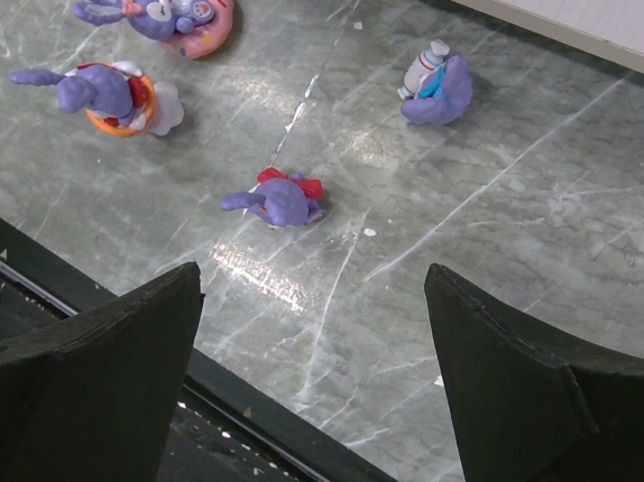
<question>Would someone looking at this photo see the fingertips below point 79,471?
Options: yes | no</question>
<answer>no</answer>
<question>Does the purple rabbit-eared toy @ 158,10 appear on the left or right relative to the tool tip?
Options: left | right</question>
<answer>left</answer>
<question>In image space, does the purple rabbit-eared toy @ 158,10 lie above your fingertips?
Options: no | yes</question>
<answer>yes</answer>
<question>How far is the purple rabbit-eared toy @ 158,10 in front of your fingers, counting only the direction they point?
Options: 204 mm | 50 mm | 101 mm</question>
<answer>204 mm</answer>
